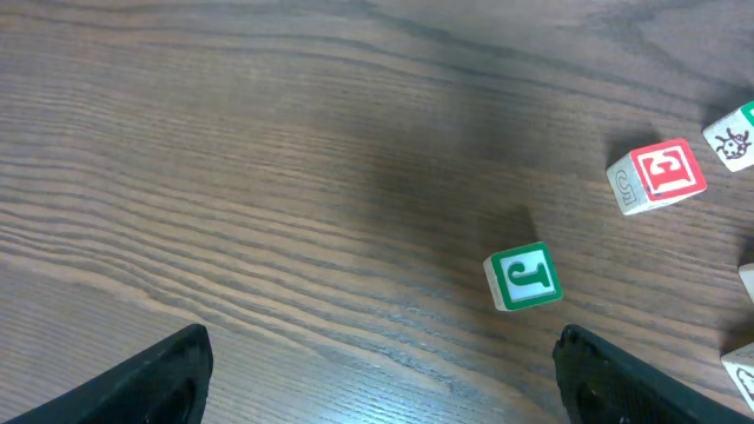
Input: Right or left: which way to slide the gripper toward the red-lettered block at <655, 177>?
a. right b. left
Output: a.
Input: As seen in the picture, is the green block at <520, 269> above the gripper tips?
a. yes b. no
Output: a.
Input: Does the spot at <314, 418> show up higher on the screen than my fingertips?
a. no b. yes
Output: a.
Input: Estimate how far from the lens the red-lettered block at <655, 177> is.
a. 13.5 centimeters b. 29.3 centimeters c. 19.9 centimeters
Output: c.
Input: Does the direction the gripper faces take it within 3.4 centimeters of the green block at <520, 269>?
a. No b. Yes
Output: a.
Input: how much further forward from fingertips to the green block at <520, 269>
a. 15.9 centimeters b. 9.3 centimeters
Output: b.
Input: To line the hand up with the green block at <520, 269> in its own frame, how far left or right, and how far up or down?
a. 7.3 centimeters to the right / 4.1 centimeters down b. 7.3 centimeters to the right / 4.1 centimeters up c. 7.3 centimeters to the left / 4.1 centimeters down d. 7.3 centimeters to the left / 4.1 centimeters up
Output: a.
